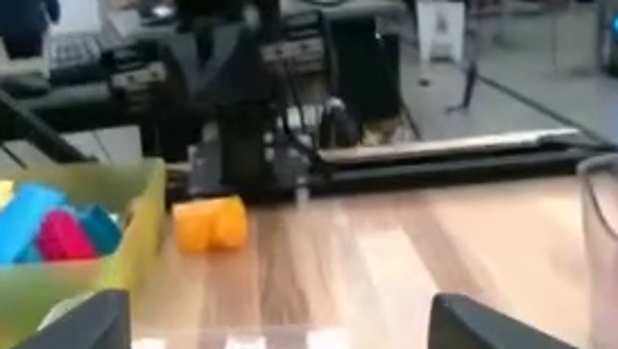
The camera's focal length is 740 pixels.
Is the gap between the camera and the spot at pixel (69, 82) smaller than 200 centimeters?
Yes
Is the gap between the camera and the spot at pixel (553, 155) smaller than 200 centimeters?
Yes
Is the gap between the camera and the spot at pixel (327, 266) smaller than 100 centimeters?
Yes
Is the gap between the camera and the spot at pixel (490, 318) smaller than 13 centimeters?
Yes
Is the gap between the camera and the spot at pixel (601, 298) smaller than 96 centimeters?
Yes
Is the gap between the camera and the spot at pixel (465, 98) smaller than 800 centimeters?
Yes
